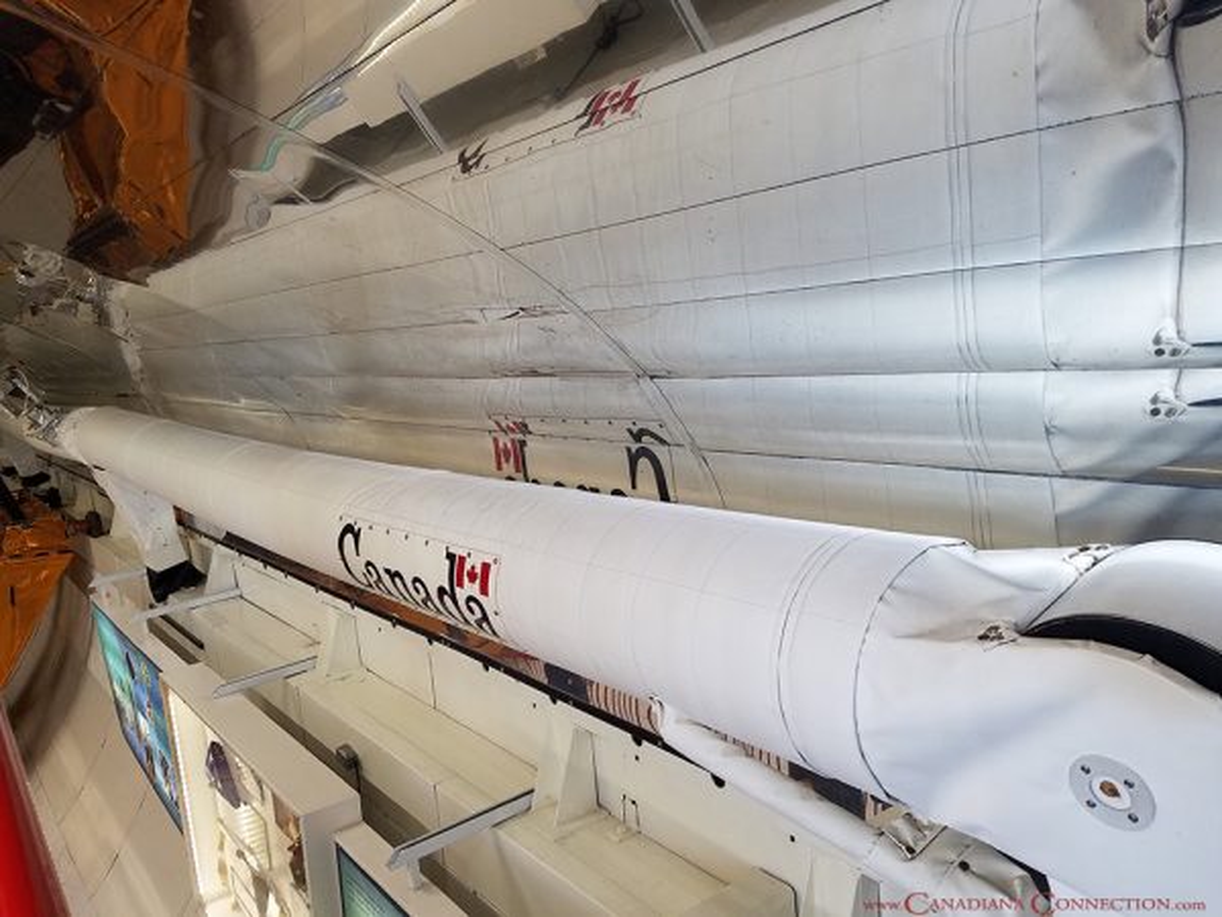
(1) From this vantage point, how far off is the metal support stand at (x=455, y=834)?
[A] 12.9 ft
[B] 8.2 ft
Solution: B
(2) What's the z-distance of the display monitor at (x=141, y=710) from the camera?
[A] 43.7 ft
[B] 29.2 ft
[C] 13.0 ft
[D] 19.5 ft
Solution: C
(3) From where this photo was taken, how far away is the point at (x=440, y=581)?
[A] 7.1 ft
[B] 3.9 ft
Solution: A
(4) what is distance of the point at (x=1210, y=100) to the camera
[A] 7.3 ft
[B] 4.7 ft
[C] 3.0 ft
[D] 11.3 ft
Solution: B
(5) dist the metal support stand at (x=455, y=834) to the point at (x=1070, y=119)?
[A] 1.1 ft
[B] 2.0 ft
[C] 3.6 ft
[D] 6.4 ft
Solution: D
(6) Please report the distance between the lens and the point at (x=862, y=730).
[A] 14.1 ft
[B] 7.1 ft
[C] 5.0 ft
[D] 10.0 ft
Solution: C
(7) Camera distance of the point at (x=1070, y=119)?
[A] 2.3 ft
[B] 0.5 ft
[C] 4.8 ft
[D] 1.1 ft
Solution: C
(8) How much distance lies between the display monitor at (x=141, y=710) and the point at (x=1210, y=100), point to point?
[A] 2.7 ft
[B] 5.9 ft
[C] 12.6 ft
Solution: C
